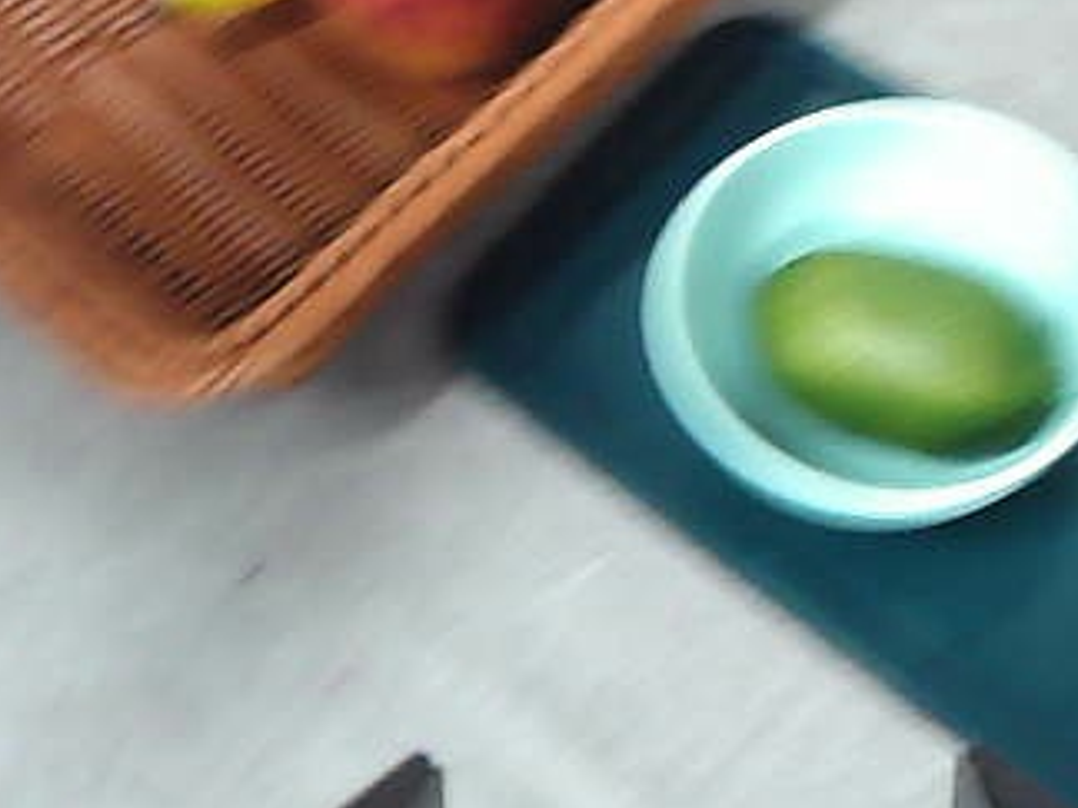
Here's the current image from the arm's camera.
Is the avocado at x=899, y=347 less than 7 cm wide from edge to edge?

yes

camera frame: the location of the avocado at x=899, y=347 relative to the brown wicker basket at x=194, y=197, as left/right, up/down, forward/back distances? (in cm)

21.2 cm to the right / 5.4 cm down / 9.5 cm back

In the wrist camera's frame, what's the left/right, up/down and forward/back translation from the teal bowl at x=906, y=177 to the avocado at x=899, y=347? (in cm)

0.7 cm to the left / 5.0 cm down / 3.6 cm back

